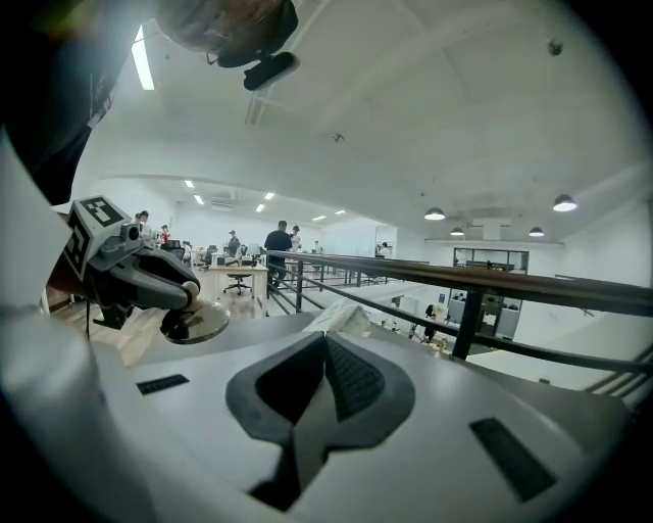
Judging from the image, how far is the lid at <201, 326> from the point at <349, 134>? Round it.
349 centimeters
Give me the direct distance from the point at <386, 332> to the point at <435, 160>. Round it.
398 centimeters
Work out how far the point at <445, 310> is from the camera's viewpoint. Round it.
578 centimeters
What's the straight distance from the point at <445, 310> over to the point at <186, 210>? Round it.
1202 centimeters
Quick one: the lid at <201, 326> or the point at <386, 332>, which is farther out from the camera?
the point at <386, 332>
